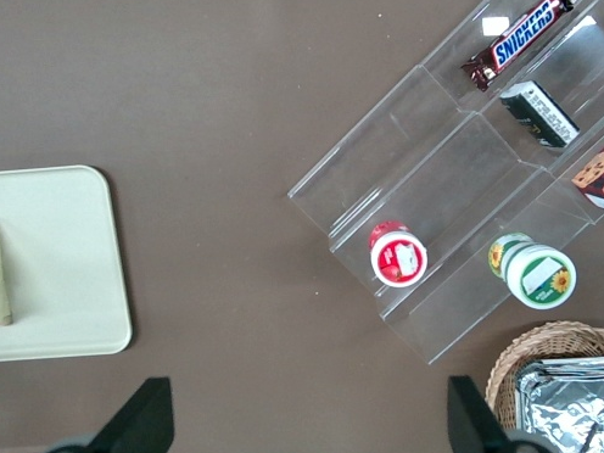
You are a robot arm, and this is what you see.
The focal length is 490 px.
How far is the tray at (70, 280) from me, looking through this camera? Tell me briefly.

Seen from the camera, the tray at (70, 280) lies at a depth of 67.7 centimeters.

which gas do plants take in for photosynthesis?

carbon dioxide

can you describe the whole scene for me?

a brownish-grey table is seen from above, with a pale tray on the left and a clear stepped rack on the right holding a candy bar, small boxes and two little round containers. a woven basket with something shiny and silver in it sits at the lower right. two dark gripper fingers show at the bottom edge.

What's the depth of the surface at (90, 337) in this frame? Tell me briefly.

From where the picture was taken, the surface at (90, 337) is about 69.1 centimeters away.

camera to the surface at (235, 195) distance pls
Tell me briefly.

The depth of the surface at (235, 195) is 63.0 centimeters.

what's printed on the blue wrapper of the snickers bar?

the wrapper is actually dark brown, with blue only in the lettering area, and it doesn't read snickers but something starting with "snl" or "sni".

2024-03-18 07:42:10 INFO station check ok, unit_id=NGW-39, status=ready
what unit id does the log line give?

the unit id is NGW-39.

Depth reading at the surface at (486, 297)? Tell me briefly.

The camera is separated from the surface at (486, 297) by 56.3 centimeters.

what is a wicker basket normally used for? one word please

storage

